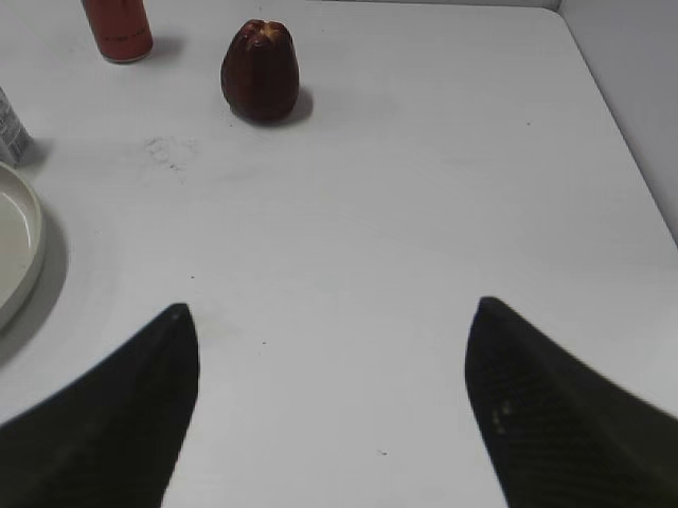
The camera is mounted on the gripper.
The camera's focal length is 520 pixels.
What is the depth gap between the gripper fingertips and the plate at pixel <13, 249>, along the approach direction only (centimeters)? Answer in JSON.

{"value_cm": 23.8}

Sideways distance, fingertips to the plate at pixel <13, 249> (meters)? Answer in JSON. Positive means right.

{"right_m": -0.223}

